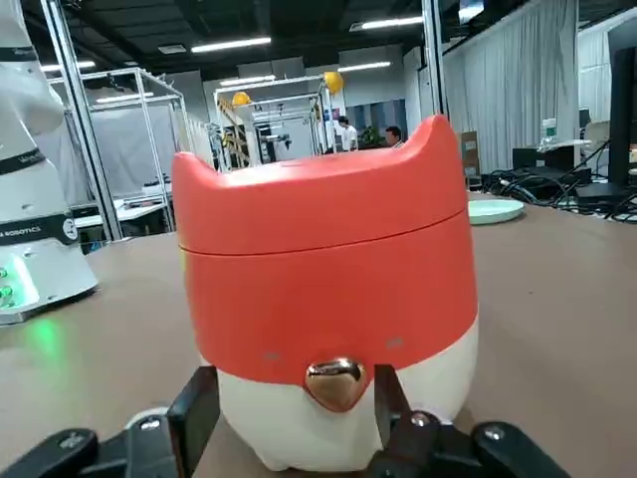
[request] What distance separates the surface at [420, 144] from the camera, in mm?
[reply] 167 mm
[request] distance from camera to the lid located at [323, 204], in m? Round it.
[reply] 0.16 m
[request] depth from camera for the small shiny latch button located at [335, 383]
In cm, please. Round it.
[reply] 16 cm
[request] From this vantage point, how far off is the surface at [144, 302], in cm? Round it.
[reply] 59 cm
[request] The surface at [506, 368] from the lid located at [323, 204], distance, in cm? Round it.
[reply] 23 cm
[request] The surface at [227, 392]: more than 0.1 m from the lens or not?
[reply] Yes
